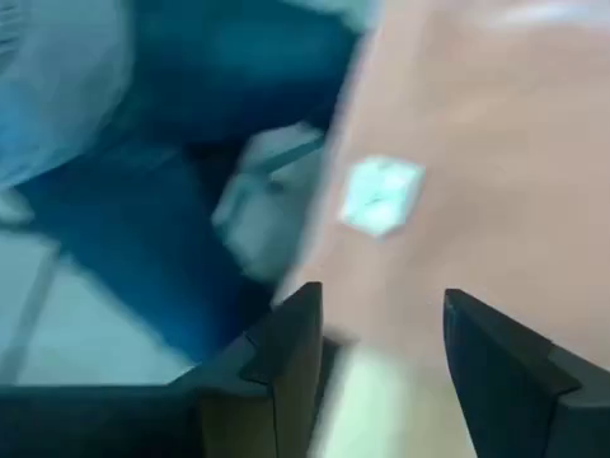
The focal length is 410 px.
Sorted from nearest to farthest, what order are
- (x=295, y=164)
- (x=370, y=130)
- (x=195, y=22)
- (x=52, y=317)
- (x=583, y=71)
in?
(x=583, y=71), (x=370, y=130), (x=195, y=22), (x=295, y=164), (x=52, y=317)

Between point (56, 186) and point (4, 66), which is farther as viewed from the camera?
point (56, 186)

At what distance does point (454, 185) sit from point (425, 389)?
8.3 centimetres

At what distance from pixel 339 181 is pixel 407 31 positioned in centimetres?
8.1

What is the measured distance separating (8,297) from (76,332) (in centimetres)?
58.6

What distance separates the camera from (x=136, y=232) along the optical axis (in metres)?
0.652

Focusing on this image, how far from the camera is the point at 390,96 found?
19.5cm

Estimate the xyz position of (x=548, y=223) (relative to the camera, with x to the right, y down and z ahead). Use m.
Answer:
(0.090, -0.002, 0.143)

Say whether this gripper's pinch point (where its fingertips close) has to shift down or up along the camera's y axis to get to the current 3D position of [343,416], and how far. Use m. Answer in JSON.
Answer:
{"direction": "down", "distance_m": 0.059}

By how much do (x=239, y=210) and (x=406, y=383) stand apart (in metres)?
1.174

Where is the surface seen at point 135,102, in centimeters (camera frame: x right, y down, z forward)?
(-25.4, -19.1, 64.6)

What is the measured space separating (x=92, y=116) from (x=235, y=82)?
206 millimetres

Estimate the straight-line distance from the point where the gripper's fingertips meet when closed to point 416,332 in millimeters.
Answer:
63

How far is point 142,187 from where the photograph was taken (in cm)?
66.9

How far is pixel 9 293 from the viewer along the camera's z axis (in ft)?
6.578

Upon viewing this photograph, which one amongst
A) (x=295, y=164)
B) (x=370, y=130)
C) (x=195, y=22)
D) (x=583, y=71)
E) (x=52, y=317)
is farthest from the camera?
(x=52, y=317)

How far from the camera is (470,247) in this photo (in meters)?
0.157

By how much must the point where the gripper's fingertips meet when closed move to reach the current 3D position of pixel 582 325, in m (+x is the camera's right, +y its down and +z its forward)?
(0.072, 0.013, 0.022)

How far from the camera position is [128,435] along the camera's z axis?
3.7 centimetres

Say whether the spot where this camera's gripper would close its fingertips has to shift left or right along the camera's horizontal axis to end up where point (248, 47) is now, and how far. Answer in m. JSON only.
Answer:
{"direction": "left", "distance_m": 0.102}

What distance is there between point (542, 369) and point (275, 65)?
2.014 ft

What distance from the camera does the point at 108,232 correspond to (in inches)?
25.51

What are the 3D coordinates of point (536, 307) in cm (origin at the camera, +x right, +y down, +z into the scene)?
(8.3, 2.8, 13.9)

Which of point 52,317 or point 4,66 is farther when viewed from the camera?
point 52,317

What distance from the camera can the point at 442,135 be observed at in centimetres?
17.4

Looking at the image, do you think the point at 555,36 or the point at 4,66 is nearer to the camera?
the point at 555,36

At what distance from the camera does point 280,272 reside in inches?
47.00
